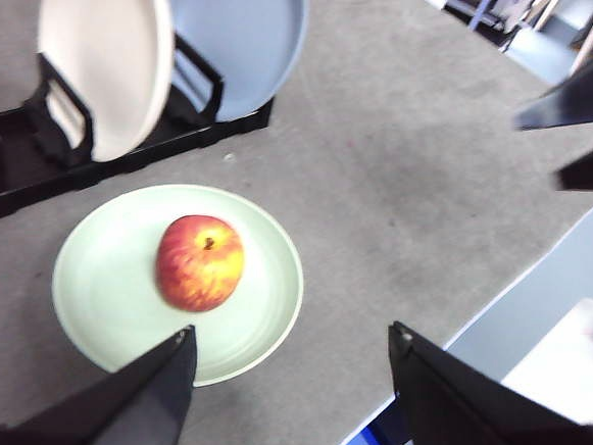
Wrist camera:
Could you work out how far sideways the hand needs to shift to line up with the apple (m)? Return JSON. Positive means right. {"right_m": -0.071}
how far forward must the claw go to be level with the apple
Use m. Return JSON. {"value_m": 0.215}
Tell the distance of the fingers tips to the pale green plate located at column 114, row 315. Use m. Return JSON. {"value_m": 0.283}
